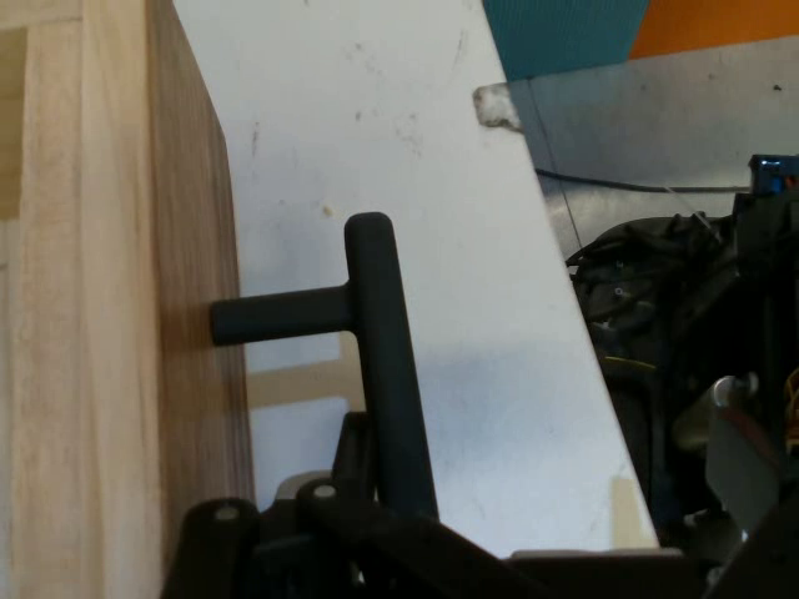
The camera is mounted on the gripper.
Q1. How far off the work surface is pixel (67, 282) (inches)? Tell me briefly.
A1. Relative to the work surface, the height of pixel (67, 282) is 5 inches.

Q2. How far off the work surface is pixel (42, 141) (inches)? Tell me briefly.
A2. Relative to the work surface, the height of pixel (42, 141) is 5 inches.

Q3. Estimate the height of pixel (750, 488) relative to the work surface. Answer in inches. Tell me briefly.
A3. Pixel (750, 488) is 4 inches above the work surface.

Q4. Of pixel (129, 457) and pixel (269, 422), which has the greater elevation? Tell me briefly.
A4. Of pixel (129, 457) and pixel (269, 422), pixel (129, 457) is higher.

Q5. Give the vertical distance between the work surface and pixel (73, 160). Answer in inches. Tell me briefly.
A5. Measured up from the work surface, pixel (73, 160) is at 5 inches.

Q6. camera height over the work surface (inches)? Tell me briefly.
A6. The camera is 10 inches above the work surface.

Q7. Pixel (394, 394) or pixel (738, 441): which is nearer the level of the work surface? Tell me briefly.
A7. Of pixel (394, 394) and pixel (738, 441), pixel (394, 394) is lower.

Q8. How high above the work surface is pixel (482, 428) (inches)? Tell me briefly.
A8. Relative to the work surface, the height of pixel (482, 428) is 0 inches.

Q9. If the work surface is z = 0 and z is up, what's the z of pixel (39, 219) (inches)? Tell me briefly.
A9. Pixel (39, 219) is 5 inches above the work surface.

